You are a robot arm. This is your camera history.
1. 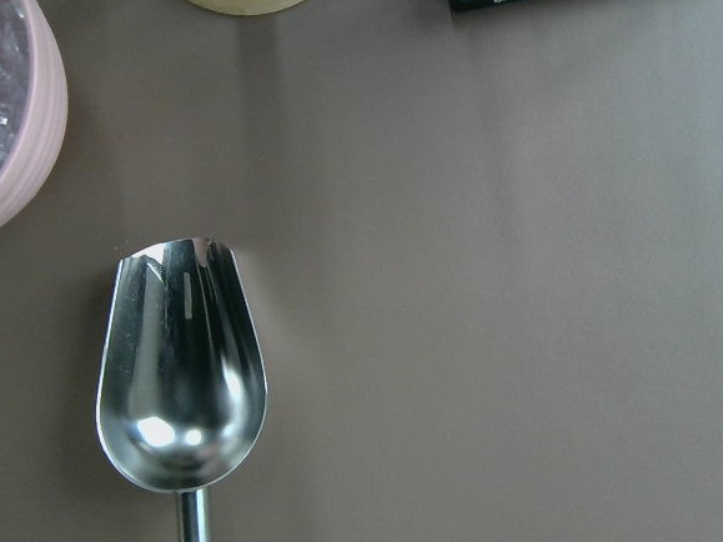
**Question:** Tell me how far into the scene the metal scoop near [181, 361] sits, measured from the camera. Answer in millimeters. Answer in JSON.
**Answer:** {"value_mm": 347}

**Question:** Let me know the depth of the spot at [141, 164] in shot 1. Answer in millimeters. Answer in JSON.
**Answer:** {"value_mm": 374}

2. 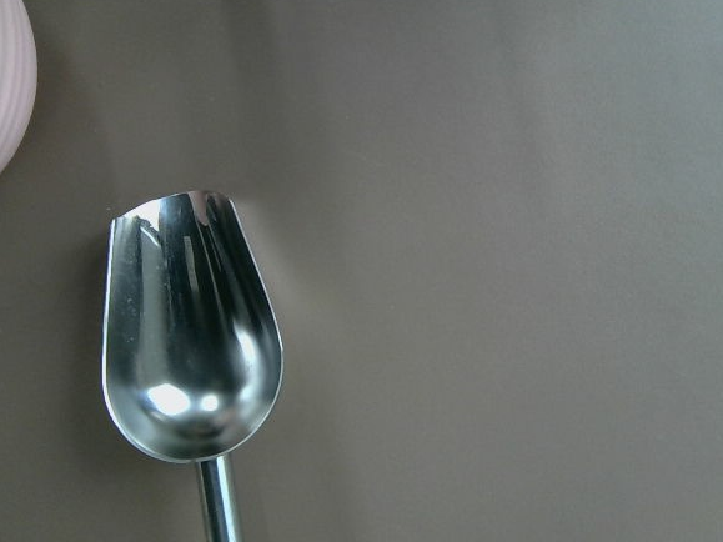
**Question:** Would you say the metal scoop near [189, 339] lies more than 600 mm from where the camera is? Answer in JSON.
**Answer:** {"value": false}

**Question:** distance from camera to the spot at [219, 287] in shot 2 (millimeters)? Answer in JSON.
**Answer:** {"value_mm": 324}

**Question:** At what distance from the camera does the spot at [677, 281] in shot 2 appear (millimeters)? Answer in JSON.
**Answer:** {"value_mm": 327}

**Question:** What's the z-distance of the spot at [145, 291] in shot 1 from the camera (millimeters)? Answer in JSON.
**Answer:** {"value_mm": 353}

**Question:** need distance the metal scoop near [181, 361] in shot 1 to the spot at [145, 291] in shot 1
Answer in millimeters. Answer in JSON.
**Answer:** {"value_mm": 48}

